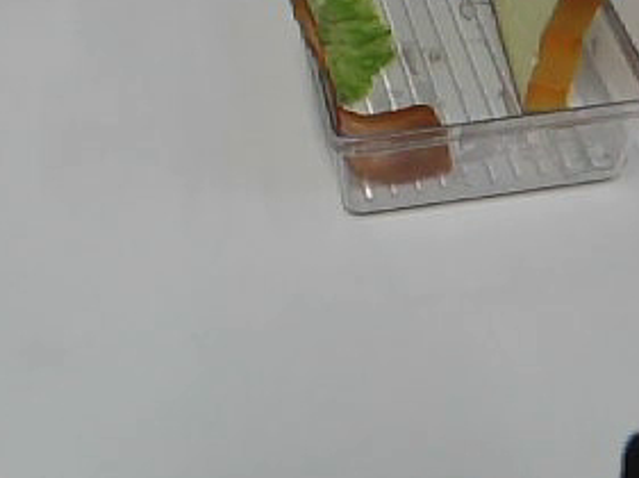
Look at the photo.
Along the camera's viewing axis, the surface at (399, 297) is 17.6 inches out.
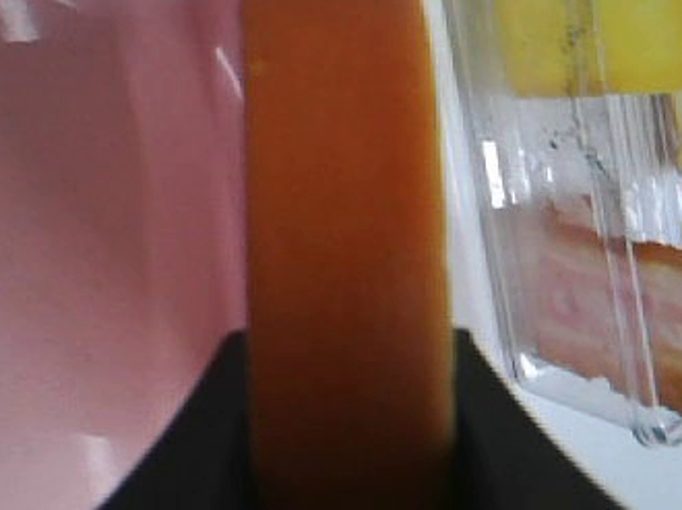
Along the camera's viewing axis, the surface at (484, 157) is 11.8 inches out.
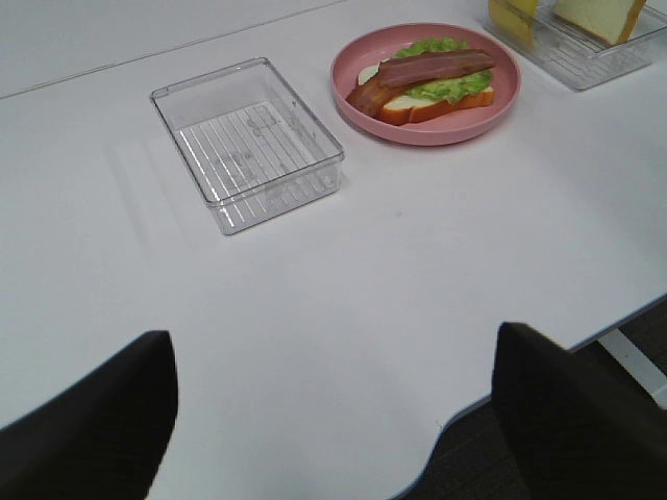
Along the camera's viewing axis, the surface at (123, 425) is 3.7 inches out.
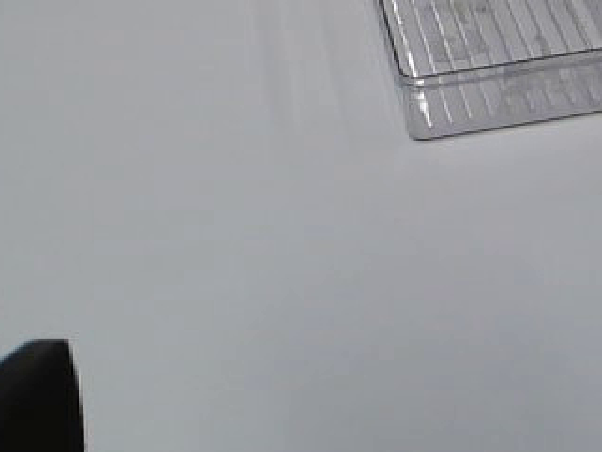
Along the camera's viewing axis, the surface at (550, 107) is 18.2 inches out.
